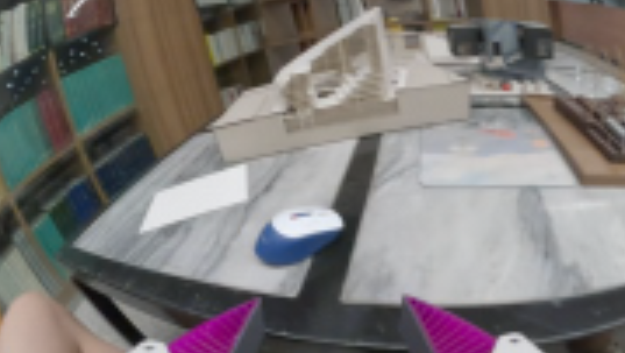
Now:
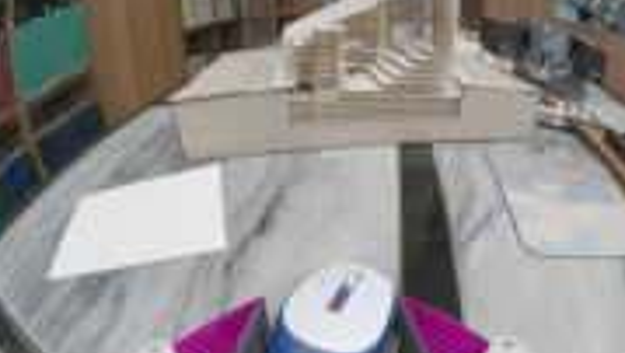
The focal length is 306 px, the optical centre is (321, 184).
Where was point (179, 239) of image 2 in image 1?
[222, 200]
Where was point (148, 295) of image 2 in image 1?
[204, 225]
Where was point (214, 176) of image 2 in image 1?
[242, 169]
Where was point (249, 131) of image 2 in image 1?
[261, 140]
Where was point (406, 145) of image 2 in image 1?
[364, 136]
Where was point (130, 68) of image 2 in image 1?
[171, 105]
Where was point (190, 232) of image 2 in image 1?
[228, 196]
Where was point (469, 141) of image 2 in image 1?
[412, 127]
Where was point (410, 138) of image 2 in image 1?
[366, 131]
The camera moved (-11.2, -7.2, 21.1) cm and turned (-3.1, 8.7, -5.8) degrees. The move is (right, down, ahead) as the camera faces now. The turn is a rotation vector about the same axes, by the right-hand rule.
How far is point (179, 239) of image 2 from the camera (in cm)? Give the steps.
Same point in image 1: (222, 200)
Lens distortion: too large to triangulate
Depth by eye ≈ 26.2 cm
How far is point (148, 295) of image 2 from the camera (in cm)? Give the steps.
Same point in image 1: (204, 225)
Lens distortion: too large to triangulate
Depth by eye ≈ 20.6 cm
